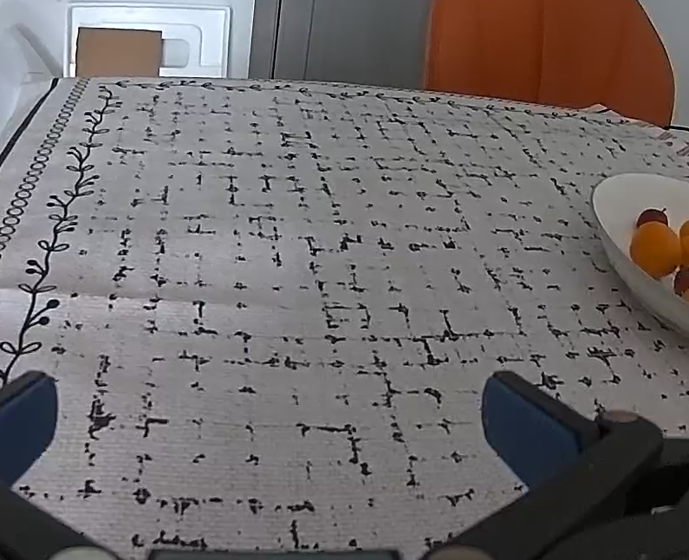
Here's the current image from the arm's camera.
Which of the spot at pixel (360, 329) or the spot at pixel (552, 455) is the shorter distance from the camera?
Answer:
The spot at pixel (552, 455).
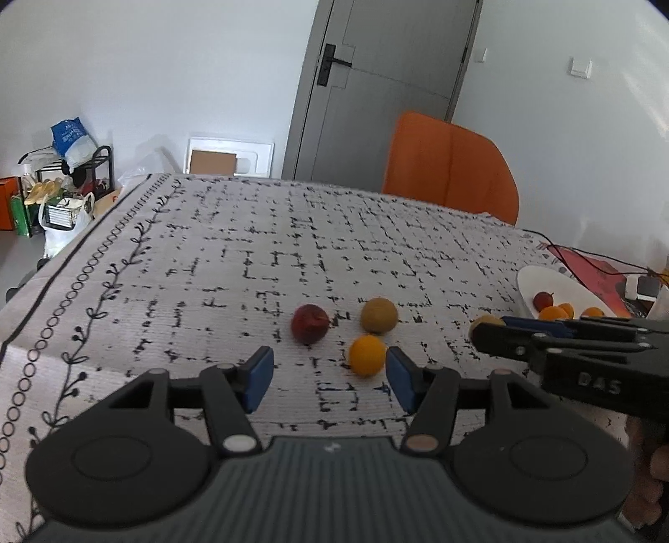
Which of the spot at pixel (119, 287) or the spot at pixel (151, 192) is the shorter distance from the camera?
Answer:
The spot at pixel (119, 287).
